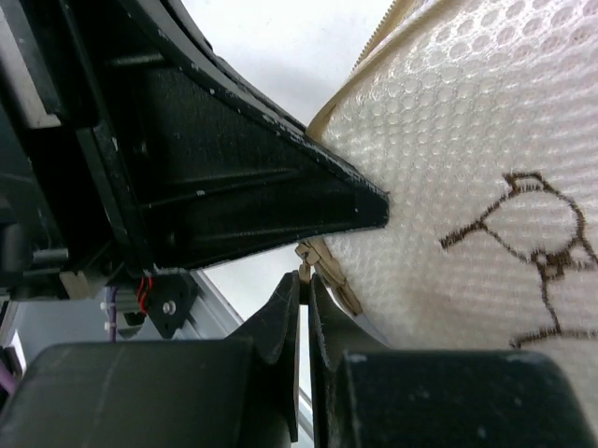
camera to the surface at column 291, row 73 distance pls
I'd say 0.309 metres.
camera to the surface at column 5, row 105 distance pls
I'd say 0.082 metres.
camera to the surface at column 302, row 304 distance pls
I'd say 0.108 metres.
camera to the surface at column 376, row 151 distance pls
I'd say 0.116 metres.
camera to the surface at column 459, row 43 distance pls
I'd say 0.095 metres.
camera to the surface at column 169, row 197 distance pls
I'd say 0.115 metres.
